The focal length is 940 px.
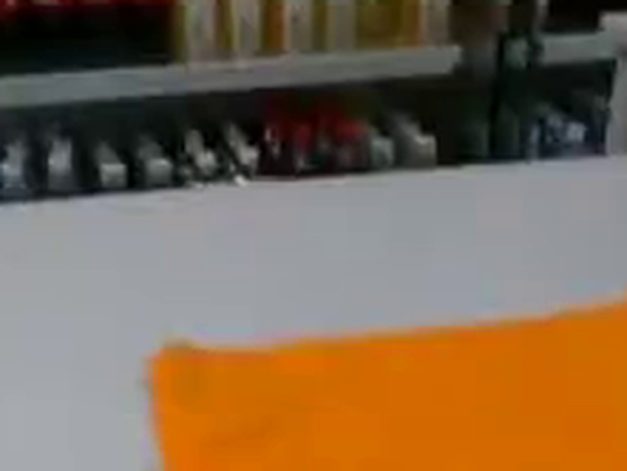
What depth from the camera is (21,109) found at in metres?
1.557

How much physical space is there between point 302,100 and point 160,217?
0.985m

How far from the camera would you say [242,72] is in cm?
139.3

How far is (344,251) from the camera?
0.620 m

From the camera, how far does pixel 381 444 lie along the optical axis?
1.375 ft

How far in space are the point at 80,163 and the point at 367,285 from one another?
1.014m

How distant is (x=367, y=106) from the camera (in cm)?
167.1

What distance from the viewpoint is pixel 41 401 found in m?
0.446

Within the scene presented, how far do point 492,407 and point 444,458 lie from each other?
50mm

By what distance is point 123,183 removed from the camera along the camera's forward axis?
1439 millimetres

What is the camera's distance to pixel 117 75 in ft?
4.390

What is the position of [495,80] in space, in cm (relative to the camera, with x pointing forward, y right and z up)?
(144.5, 26.2, 22.6)

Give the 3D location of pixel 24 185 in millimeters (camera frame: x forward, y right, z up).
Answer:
(1364, -433, 74)

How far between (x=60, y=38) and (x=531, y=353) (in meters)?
1.049

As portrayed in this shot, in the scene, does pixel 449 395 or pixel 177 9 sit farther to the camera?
pixel 177 9

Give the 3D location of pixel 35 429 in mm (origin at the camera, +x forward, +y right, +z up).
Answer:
(423, -131, -91)

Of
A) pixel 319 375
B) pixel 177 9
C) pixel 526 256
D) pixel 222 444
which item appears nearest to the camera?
pixel 222 444

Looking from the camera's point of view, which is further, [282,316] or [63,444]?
[282,316]

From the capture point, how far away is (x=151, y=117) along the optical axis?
1.620 m

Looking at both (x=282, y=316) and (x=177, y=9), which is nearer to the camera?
(x=282, y=316)

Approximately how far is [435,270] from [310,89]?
1.070 m

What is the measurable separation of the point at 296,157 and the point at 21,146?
44.0cm

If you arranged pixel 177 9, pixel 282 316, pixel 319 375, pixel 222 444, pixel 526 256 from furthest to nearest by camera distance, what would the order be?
1. pixel 177 9
2. pixel 526 256
3. pixel 282 316
4. pixel 319 375
5. pixel 222 444
